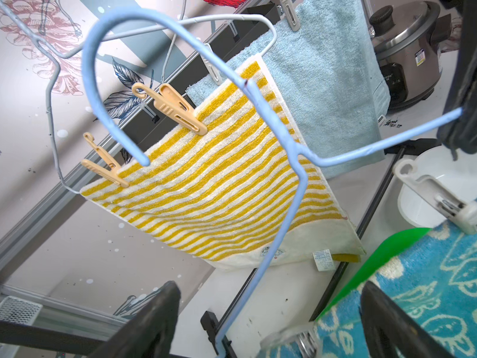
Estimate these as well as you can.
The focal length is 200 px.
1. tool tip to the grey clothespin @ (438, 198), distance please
0.119 m.
